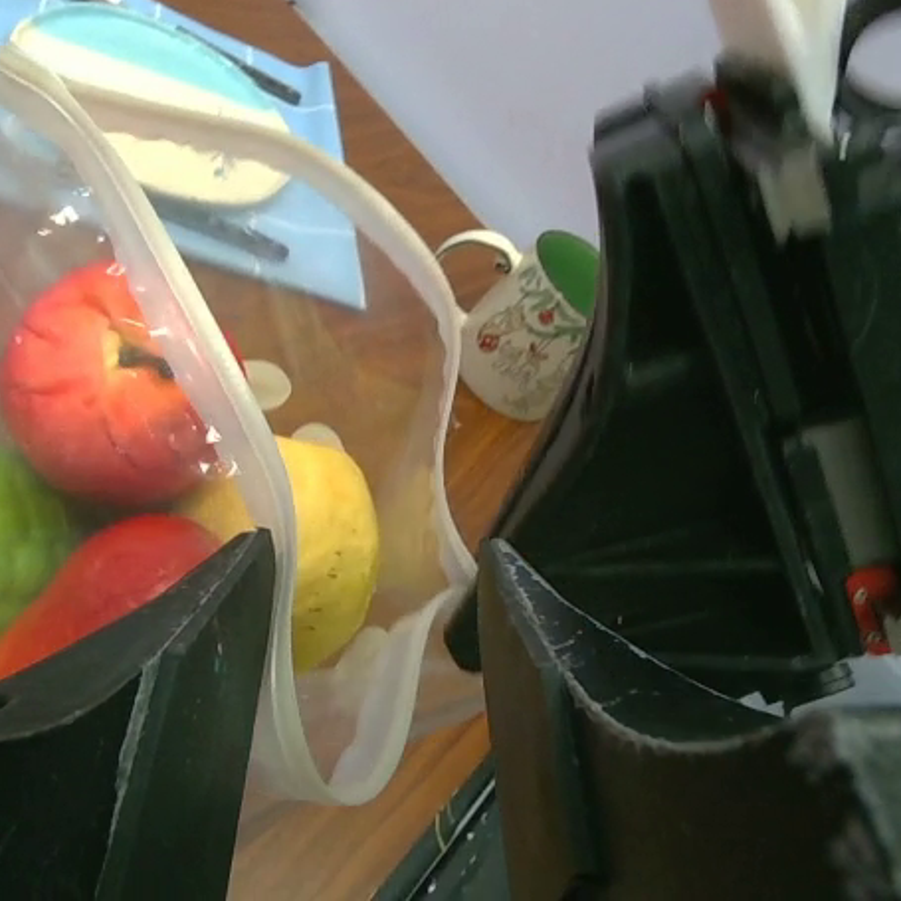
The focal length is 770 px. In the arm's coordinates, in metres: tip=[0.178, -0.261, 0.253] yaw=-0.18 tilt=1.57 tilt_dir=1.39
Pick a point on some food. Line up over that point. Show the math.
Food: pixel (335, 513)
Where the gripper would land: (84, 843)
Error right in the image ≈ 0.023 m
Error up in the image ≈ 0.063 m
Image right, in the arm's axes = (cos(yaw), sin(yaw)) = (cos(-0.18), sin(-0.18)) = (0.984, -0.179)
Image up, in the arm's axes = (-sin(yaw), cos(yaw)) = (0.179, 0.984)
Move = error right * image right + error up * image up = 0.023 * (0.984, -0.179) + 0.063 * (0.179, 0.984) = (0.034, 0.058) m
Target = tip + move = (0.178, -0.261) + (0.034, 0.058) = (0.212, -0.203) m
Length of the move = sqrt(0.034^2 + 0.058^2) = 0.067 m
Lined up before moving (within 0.02 m)? 0.067 >= 0.02, so no
